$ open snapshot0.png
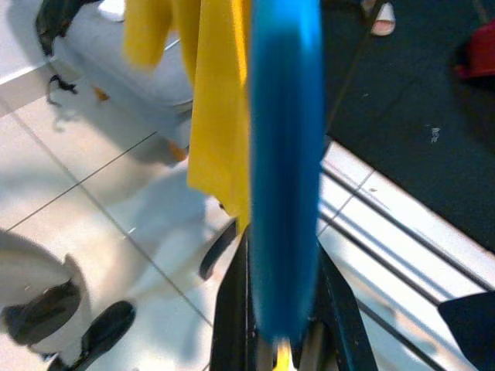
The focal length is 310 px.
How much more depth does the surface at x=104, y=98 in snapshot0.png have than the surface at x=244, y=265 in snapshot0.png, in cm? 92.9 cm
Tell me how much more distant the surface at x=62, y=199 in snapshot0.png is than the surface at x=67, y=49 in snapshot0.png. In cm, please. 18.5 cm
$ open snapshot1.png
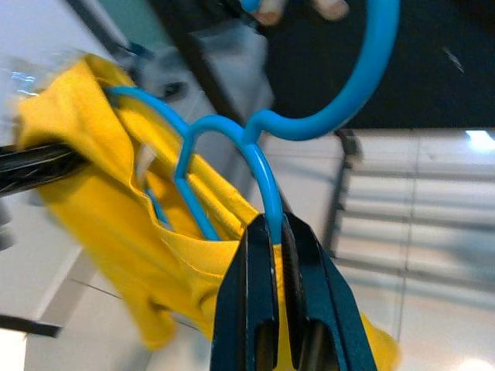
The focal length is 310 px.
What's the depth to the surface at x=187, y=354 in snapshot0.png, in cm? 68.5 cm
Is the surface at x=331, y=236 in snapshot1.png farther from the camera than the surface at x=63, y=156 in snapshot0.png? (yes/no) No
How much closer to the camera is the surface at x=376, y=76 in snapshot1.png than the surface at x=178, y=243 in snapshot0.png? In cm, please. 73.1 cm
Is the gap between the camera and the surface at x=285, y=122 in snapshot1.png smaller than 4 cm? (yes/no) No
